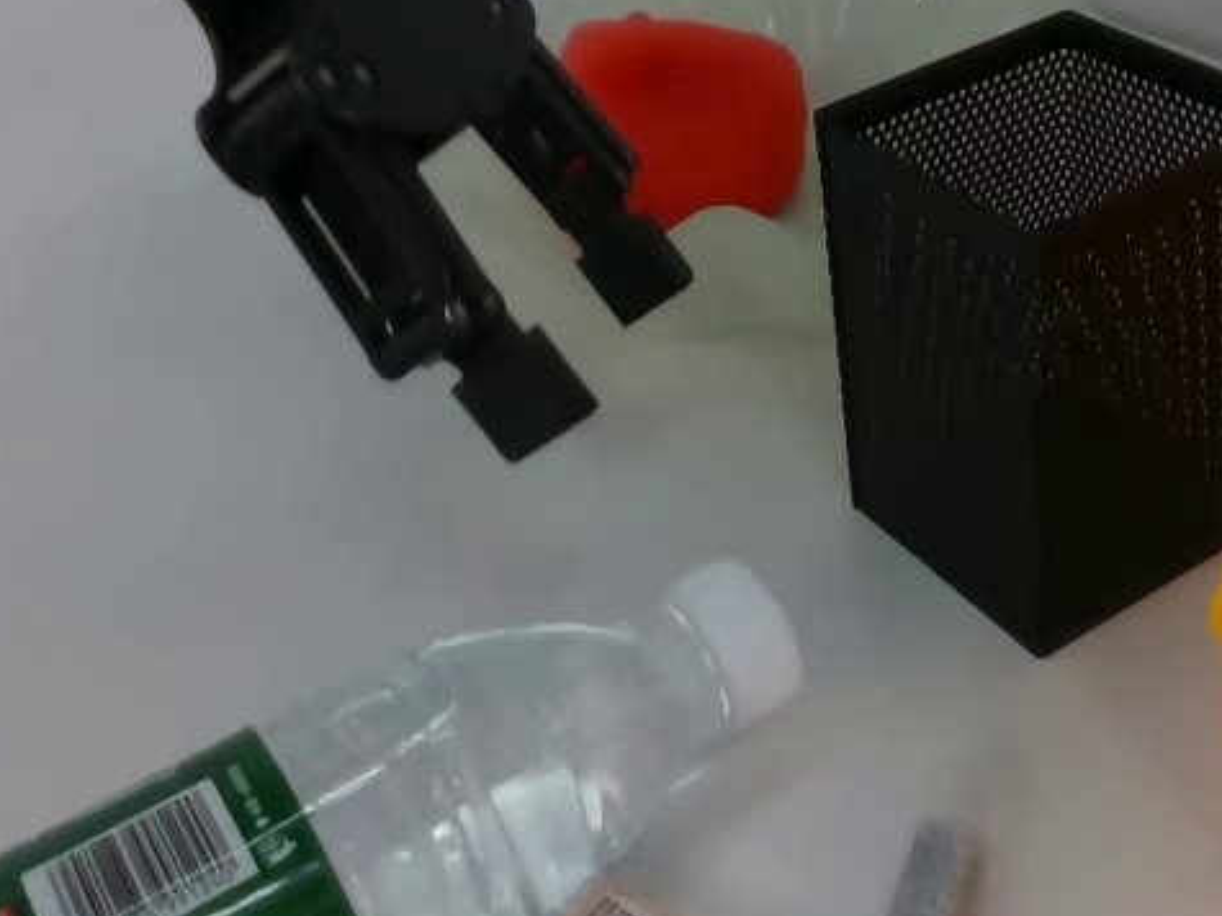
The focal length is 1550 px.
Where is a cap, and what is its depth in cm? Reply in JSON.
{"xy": [742, 623], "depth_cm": 30.0}
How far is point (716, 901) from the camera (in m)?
0.302
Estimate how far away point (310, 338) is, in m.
0.485
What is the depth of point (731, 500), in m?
0.401
